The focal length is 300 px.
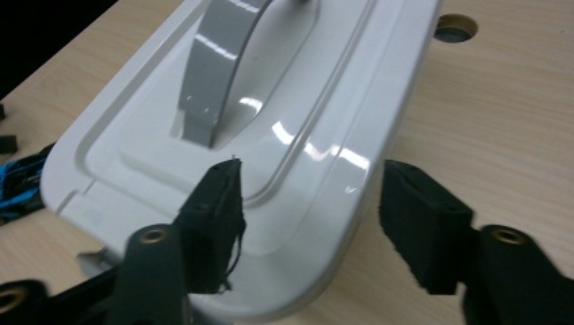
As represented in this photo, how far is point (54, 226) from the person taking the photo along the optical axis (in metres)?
0.30

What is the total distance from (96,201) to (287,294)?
128 millimetres

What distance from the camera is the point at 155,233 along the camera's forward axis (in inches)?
2.63

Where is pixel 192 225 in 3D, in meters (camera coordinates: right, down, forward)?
(-0.022, 0.015, 0.069)

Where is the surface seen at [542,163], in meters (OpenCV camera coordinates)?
(0.206, 0.001, 0.236)

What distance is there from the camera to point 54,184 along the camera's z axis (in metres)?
0.17

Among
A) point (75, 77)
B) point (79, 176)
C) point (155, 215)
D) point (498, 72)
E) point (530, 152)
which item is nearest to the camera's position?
point (155, 215)

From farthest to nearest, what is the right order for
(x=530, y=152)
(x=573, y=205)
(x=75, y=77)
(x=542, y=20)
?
1. (x=75, y=77)
2. (x=542, y=20)
3. (x=530, y=152)
4. (x=573, y=205)

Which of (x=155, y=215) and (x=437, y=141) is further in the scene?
(x=437, y=141)

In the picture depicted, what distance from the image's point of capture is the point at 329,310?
215 millimetres

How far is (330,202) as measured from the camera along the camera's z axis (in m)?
0.12

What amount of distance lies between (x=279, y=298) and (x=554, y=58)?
0.35 m

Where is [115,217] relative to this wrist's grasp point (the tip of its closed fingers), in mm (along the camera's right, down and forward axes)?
(-98, 22, 41)

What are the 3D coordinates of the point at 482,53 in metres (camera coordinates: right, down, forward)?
(0.204, -0.113, 0.303)

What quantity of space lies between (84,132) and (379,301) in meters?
0.23

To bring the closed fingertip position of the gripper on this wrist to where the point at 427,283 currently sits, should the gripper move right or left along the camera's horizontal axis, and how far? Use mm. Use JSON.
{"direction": "right", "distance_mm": 27}

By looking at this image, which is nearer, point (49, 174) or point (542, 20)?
point (49, 174)

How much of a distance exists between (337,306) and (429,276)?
16.1cm

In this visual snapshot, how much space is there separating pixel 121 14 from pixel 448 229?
603 mm

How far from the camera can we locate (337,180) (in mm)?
123

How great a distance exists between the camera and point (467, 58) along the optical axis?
0.30 meters

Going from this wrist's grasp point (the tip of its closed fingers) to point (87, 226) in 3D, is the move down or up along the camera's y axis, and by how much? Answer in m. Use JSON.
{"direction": "down", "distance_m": 0.028}

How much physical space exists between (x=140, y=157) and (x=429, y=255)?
16.4 cm

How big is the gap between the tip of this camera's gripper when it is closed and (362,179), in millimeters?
23

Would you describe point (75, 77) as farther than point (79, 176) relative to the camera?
Yes

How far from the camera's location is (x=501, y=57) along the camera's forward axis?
0.30 m

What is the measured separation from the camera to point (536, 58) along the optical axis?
11.27 inches
